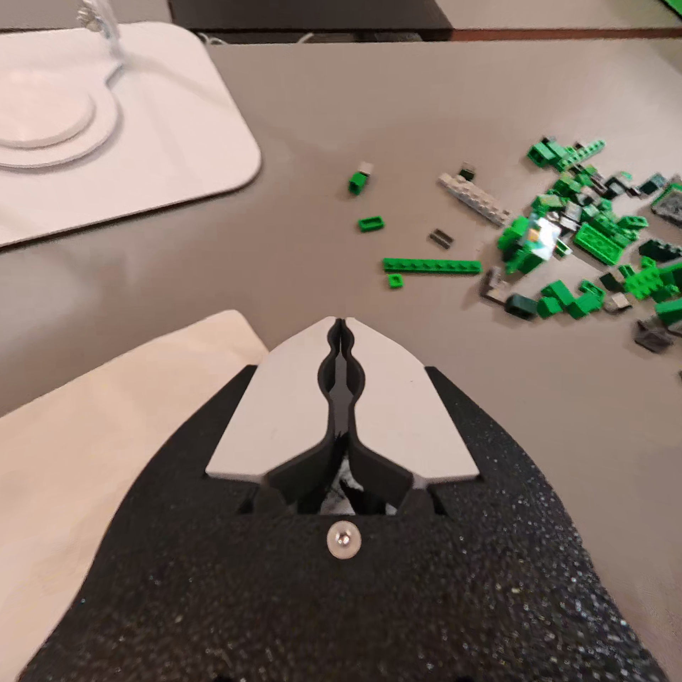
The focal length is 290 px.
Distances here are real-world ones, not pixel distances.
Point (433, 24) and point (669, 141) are 9.8 inches apart.
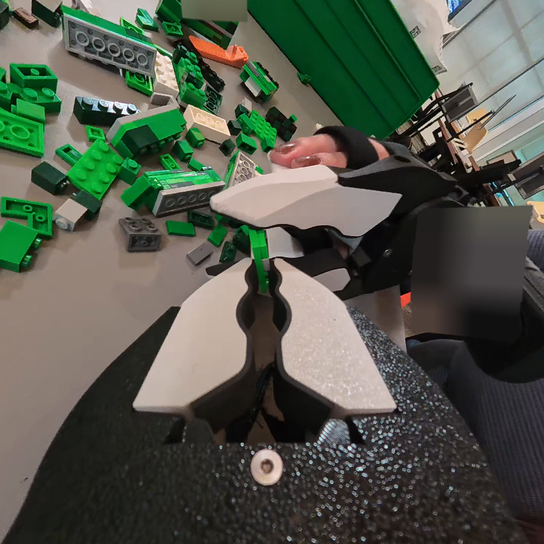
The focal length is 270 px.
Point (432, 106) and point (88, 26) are 176.4 inches apart.
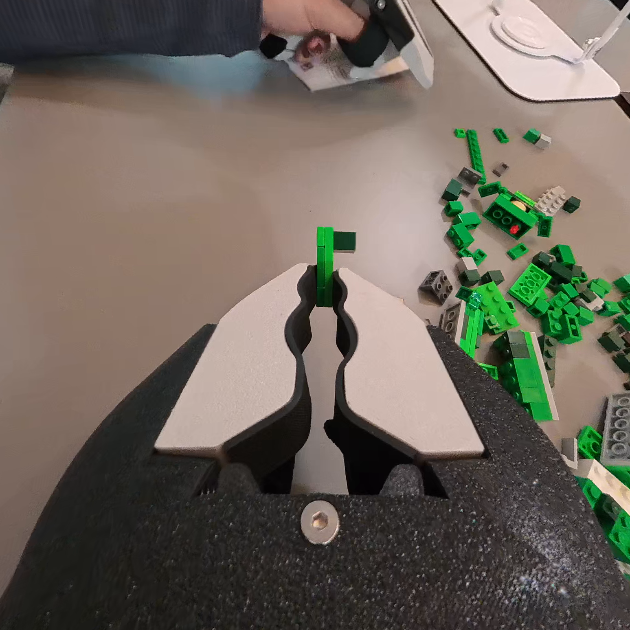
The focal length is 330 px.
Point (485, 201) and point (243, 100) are 8.3 inches apart.
